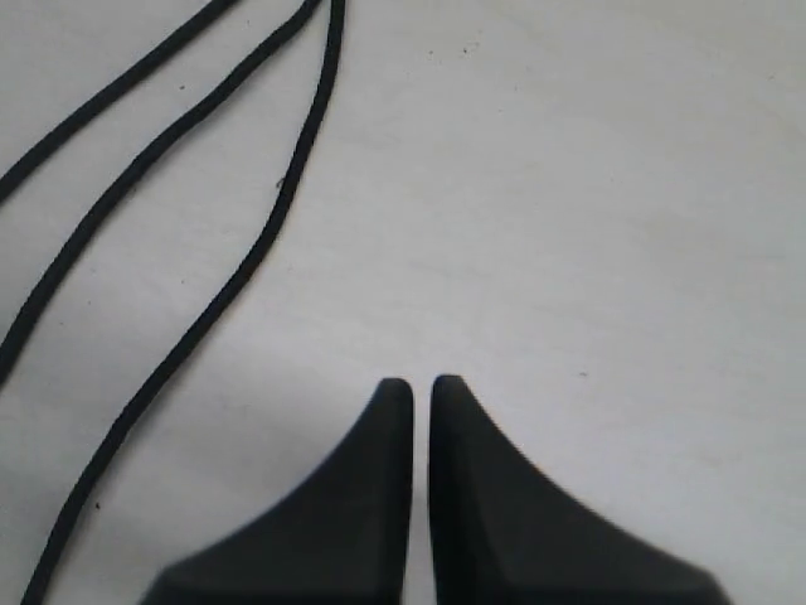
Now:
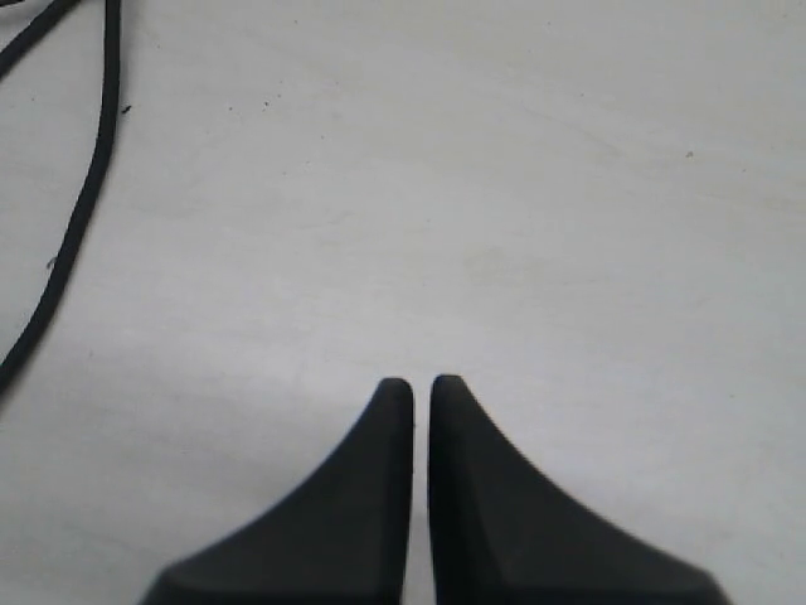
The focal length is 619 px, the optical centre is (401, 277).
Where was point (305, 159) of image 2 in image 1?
[493, 108]
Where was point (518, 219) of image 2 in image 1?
[695, 190]
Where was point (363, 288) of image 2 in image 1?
[540, 238]
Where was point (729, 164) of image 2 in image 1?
out of view
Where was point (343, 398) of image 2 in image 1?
[514, 340]
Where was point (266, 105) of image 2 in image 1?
[460, 51]
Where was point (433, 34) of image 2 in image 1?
[626, 0]
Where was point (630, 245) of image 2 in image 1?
[803, 228]
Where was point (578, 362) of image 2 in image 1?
[744, 335]
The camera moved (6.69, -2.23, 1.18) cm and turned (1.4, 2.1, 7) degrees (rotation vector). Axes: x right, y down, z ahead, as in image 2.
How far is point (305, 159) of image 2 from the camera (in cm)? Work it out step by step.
In image 1: (493, 108)
Lens distortion: small
With the camera's turn undone = (493, 108) rotated by (-1.4, -2.1, -7) degrees = (449, 116)
Disparity in x = 449 - 305 = 144 px
Pixels from centre = 449 - 401 = 48 px
Depth = (focal length * move right - pixels from centre * move ahead) / disparity = (619 * 6.69 - 48 * 1.18) / 144 = (4141.11 - 56.64) / 144 = 4084.47 / 144 = 28.4 cm
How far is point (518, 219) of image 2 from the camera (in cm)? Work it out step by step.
In image 1: (695, 190)
Lens distortion: small
With the camera's turn undone = (695, 190) rotated by (-1.4, -2.1, -7) degrees = (655, 174)
Disparity in x = 655 - 518 = 137 px
Pixels from centre = 655 - 401 = 254 px
Depth = (focal length * move right - pixels from centre * move ahead) / disparity = (619 * 6.69 - 254 * 1.18) / 137 = (4141.11 - 299.72) / 137 = 3841.39 / 137 = 28.0 cm
